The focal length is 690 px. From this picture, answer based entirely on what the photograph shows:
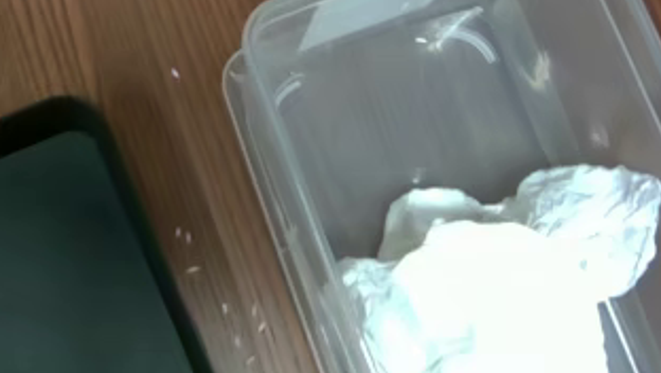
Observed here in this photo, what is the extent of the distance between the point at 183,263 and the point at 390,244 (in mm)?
117

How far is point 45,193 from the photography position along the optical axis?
1.220ft

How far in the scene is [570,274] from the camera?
37.5 centimetres

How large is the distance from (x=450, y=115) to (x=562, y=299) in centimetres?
12.7

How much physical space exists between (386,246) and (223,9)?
0.564ft

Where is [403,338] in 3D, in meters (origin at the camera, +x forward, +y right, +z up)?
(0.358, 0.035, -0.077)

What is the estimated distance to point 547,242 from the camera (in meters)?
0.372

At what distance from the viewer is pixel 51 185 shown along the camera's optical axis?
37.3cm

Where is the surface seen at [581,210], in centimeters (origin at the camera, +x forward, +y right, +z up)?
(38.0, 12.6, -1.3)

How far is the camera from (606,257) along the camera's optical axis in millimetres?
380

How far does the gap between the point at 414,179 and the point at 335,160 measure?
0.049 m

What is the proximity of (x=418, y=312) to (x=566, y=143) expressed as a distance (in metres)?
0.152

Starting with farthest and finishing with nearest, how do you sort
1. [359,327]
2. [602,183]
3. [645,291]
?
[645,291] > [602,183] > [359,327]

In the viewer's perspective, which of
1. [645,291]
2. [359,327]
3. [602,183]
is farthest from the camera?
[645,291]

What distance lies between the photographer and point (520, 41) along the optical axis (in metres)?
0.439

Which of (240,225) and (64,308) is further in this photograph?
(240,225)

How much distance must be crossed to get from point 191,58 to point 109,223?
0.110 meters

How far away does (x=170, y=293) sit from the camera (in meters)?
0.382

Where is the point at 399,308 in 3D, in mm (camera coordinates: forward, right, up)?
(355, 33, -61)

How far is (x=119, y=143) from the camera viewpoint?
0.389 meters

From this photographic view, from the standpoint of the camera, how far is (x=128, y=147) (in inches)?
15.33

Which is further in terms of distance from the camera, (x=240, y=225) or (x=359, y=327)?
(x=240, y=225)

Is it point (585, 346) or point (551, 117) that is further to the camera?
point (551, 117)
